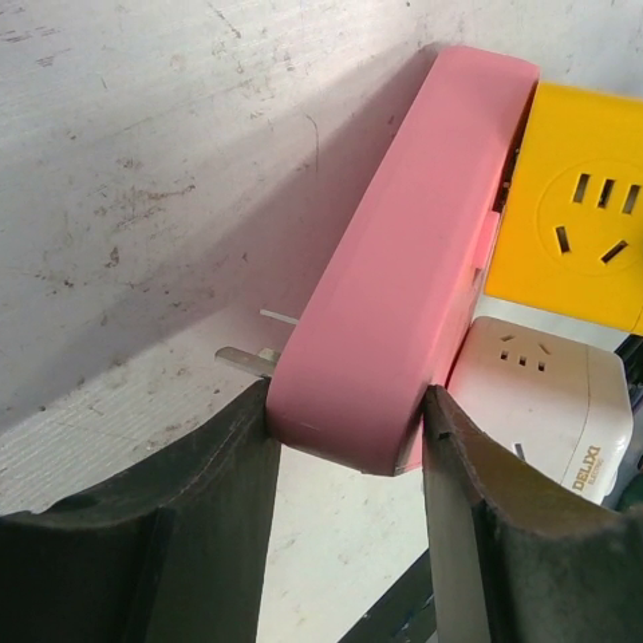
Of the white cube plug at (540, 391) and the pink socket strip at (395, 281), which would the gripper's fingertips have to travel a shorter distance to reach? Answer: the pink socket strip
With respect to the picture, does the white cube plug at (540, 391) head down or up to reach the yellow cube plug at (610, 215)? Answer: up
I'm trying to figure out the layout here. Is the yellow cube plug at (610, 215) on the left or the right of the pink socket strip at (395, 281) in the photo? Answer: right
